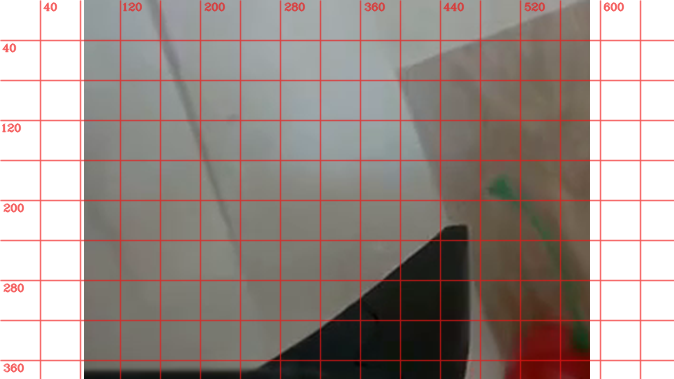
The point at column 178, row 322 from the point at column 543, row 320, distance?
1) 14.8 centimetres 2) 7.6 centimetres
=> 2)
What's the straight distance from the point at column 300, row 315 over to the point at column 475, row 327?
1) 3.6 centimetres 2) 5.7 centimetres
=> 1)
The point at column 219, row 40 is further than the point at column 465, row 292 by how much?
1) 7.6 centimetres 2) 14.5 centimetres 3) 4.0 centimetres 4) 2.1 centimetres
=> 3)
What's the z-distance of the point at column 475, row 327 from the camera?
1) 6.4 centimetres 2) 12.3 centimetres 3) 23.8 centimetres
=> 2)
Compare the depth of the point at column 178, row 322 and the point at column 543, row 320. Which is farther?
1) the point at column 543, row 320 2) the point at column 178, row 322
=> 2)
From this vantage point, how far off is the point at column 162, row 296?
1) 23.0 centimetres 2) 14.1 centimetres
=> 2)
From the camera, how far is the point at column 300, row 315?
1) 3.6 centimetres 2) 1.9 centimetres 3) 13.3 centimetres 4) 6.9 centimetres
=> 3)
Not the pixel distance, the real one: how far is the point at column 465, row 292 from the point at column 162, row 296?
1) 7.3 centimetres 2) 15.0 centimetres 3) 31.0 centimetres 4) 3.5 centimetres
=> 1)
